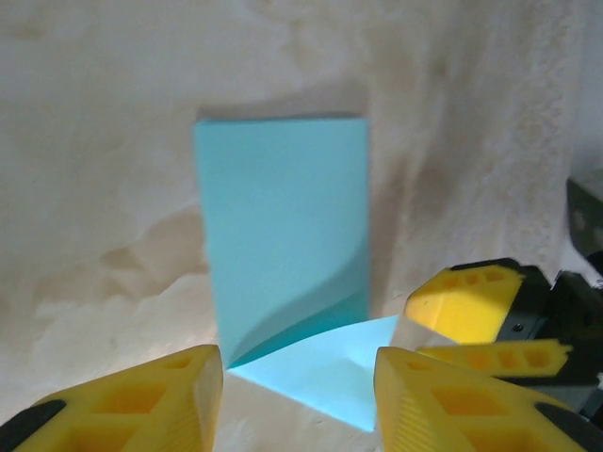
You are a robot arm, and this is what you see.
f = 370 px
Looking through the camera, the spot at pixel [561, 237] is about 21.1 inches away.
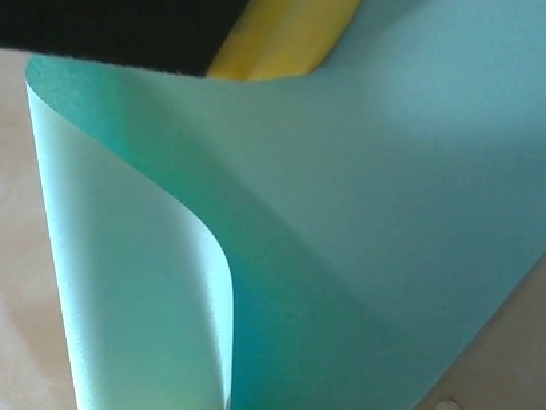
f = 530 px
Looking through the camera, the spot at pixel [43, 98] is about 4.3 inches away.
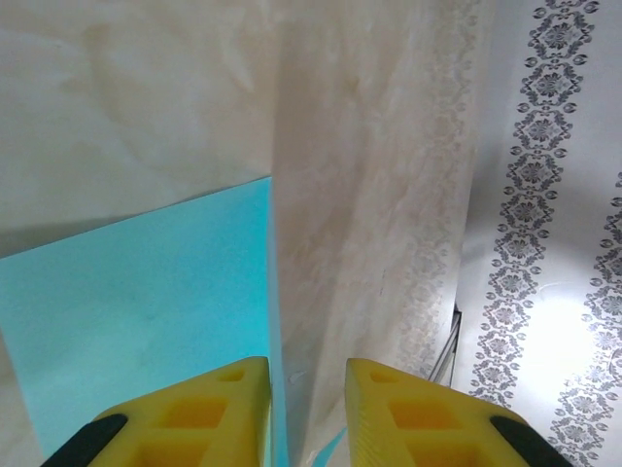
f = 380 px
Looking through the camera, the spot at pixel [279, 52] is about 5.6 inches away.
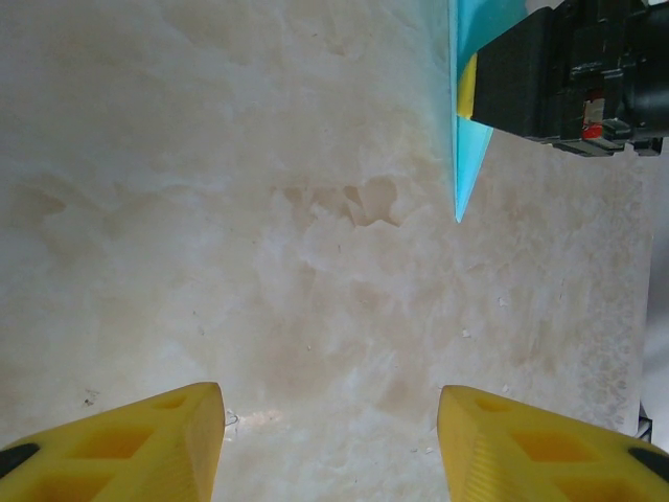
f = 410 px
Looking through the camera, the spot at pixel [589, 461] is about 2.4 inches away.
